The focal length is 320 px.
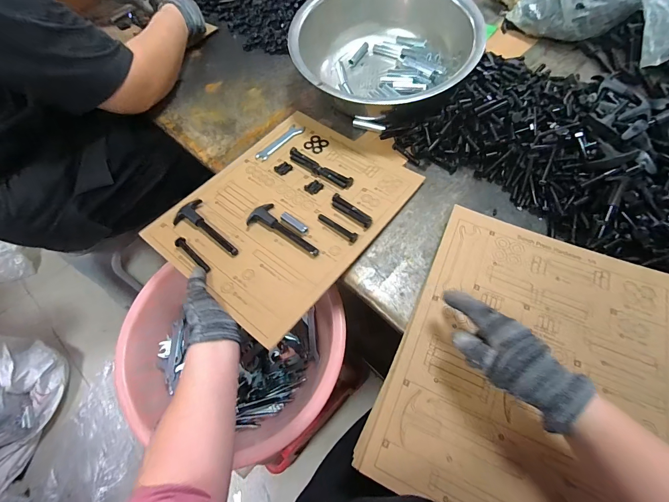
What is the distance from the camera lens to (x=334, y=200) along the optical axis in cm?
52.0

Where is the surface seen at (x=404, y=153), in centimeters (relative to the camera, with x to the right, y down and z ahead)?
(12.9, -17.8, 58.3)

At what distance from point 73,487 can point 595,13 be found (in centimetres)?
176.7

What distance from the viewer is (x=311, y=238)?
0.498 meters

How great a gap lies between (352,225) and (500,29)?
68.7cm

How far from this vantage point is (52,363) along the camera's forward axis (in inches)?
41.56

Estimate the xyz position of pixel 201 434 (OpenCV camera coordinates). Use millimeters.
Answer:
(-142, 196, 340)

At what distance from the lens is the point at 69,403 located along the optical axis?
109.5 cm

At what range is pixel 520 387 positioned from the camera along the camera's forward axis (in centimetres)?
28.7

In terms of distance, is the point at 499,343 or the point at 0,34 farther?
the point at 0,34

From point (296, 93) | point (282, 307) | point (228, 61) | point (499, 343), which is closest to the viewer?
point (499, 343)

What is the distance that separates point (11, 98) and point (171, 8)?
377 mm

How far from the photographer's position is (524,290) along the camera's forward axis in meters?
0.430

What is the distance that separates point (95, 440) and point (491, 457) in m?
1.189

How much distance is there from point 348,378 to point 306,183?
2.155ft

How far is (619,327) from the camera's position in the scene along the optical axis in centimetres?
40.0

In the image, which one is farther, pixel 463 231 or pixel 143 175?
pixel 143 175

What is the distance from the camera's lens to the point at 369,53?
71.5 cm

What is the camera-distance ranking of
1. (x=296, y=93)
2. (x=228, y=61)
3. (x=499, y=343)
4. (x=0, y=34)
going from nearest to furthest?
(x=499, y=343) → (x=0, y=34) → (x=296, y=93) → (x=228, y=61)

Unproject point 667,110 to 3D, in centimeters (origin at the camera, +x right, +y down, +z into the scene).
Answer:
(52.6, -22.1, 49.9)

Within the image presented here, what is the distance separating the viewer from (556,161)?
52.2cm

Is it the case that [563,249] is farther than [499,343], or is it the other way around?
[563,249]

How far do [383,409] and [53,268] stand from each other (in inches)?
67.69
